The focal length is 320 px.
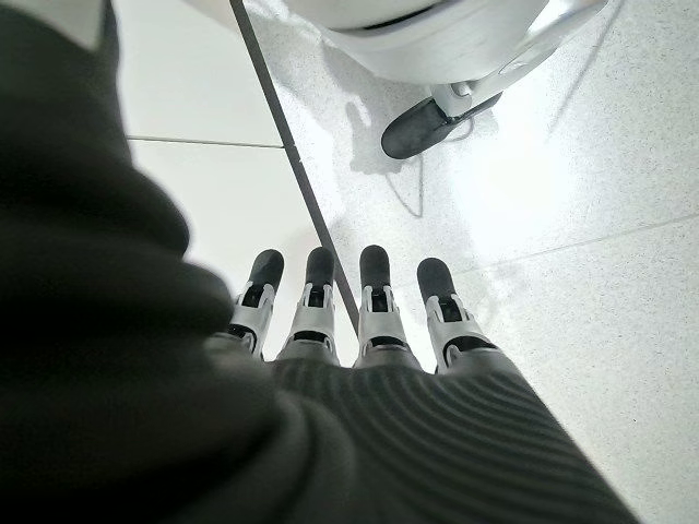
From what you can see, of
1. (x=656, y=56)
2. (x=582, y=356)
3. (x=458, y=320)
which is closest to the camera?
(x=458, y=320)

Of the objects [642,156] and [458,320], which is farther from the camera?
[642,156]

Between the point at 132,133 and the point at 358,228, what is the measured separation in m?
0.39

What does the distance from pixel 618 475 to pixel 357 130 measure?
734 millimetres

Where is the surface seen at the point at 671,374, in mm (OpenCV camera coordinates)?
(513, 164, 469)

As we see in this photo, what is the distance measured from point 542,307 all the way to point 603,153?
235 millimetres

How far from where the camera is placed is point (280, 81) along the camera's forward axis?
23.37 inches

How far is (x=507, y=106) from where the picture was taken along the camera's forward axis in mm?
472

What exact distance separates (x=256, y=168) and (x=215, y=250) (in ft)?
0.52

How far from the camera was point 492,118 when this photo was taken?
484 mm

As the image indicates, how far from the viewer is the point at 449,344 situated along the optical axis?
90mm

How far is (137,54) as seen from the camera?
32.6 centimetres

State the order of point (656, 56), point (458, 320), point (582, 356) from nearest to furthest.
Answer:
point (458, 320) < point (656, 56) < point (582, 356)

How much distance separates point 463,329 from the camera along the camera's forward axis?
0.308 ft

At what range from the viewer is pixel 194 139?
366 millimetres

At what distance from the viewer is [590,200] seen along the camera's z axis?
459 millimetres

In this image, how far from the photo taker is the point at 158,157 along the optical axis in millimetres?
318

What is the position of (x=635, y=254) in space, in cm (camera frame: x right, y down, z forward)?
(43.7, -1.3, 45.3)

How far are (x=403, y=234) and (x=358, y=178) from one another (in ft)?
0.42

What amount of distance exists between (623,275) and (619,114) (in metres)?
0.22

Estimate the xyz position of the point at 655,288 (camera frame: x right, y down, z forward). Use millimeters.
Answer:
(468, 35, 453)

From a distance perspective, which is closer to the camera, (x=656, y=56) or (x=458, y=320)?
(x=458, y=320)
